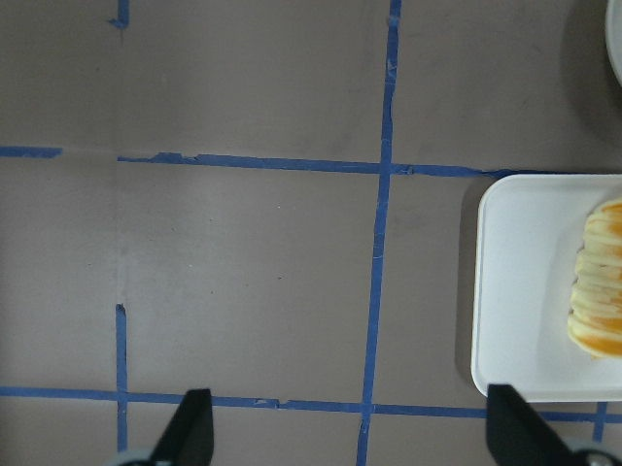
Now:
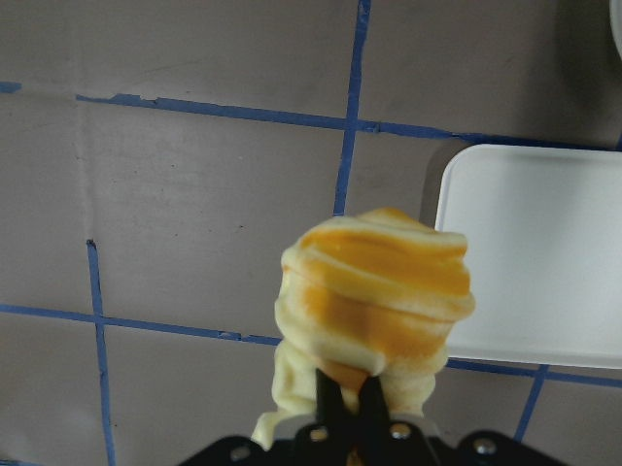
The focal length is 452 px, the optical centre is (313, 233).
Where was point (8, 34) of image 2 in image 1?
[53, 102]
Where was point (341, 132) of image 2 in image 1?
[376, 176]
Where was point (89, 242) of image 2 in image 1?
[119, 307]
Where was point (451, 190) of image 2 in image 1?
[487, 225]
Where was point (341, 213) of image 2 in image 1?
[380, 255]
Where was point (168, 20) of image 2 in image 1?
[211, 83]
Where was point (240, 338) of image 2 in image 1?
[278, 405]
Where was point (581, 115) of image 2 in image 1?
[597, 146]
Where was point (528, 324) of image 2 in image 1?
[580, 361]
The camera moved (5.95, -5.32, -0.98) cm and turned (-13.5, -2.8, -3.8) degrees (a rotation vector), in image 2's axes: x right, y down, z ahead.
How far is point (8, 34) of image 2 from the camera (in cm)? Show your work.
Same point in image 1: (53, 102)
Lens distortion: small
Corrected for the turn = (53, 102) rotated by (13.5, 2.8, 3.8) degrees = (69, -37)
Shift in y = -37 − 34 = -71 px
Pixels from centre = -37 − 233 = -270 px
Depth = (focal length × move down − pixels from centre × move ahead) / shift = (452 × (-5.32) − (-270) × (-0.98)) / (-71) = (-2404.64 − 264.6) / (-71) = -2669.24 / (-71) = 37.6 cm
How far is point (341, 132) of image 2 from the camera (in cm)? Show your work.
Same point in image 1: (376, 176)
Lens distortion: small
Corrected for the turn = (376, 176) rotated by (13.5, 2.8, 3.8) degrees = (411, 67)
Shift in x = 411 − 341 = 70 px
Pixels from centre = 411 − 313 = 98 px
Depth = (focal length × move right − pixels from centre × move ahead) / shift = (452 × 5.95 − 98 × (-0.98)) / 70 = (2689.4 − (-96.04)) / 70 = 2785.44 / 70 = 39.8 cm
